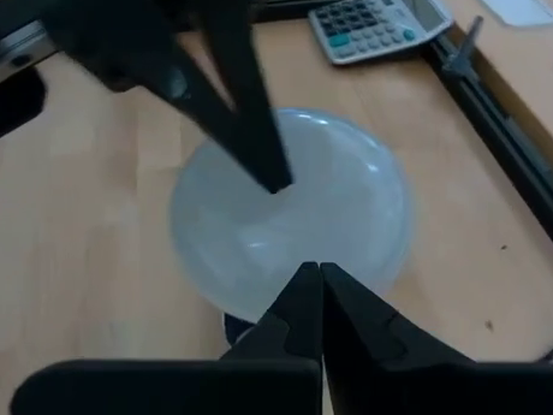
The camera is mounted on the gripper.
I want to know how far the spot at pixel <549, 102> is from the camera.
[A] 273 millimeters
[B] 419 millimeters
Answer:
[B]
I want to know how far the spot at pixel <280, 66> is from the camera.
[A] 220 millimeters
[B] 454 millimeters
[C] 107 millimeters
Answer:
[B]
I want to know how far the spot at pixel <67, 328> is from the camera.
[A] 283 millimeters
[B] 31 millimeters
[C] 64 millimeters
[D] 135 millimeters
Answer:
[A]
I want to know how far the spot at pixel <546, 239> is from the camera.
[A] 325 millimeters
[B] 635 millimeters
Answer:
[A]
